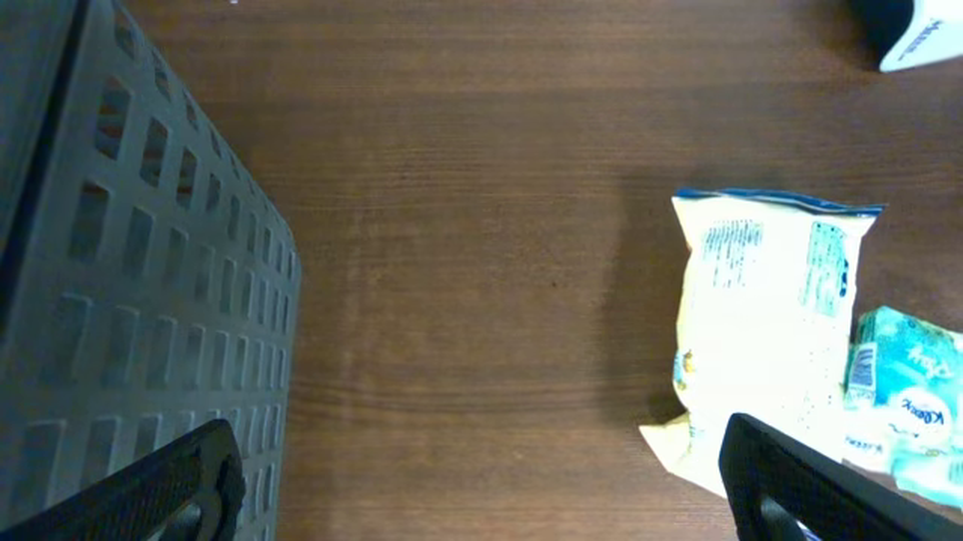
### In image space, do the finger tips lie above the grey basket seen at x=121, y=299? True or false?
false

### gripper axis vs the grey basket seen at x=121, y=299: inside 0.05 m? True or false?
false

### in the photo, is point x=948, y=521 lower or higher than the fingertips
lower

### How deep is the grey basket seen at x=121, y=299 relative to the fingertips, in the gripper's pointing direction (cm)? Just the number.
6.6

